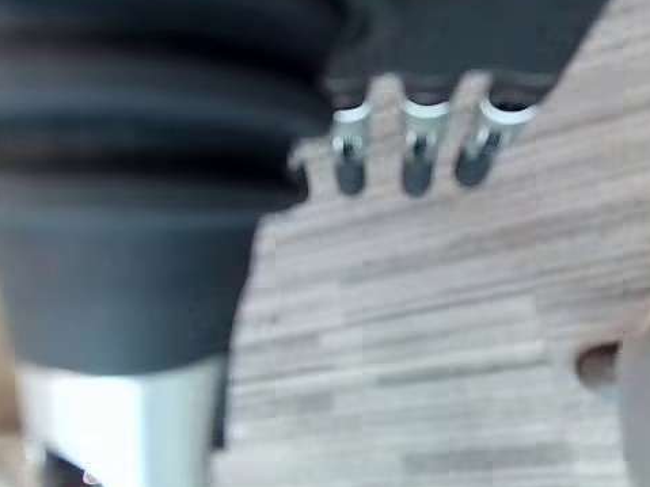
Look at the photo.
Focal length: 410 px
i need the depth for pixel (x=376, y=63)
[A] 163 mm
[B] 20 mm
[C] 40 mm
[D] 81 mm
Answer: D
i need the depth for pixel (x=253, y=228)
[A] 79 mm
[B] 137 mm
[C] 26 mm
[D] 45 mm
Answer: A
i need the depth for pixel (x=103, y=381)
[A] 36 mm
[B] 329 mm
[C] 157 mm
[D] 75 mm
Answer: D
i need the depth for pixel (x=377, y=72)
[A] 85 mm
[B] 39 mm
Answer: A
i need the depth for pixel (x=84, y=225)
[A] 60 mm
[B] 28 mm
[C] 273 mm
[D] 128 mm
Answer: A
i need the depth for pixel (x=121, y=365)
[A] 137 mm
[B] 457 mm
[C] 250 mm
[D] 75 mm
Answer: D
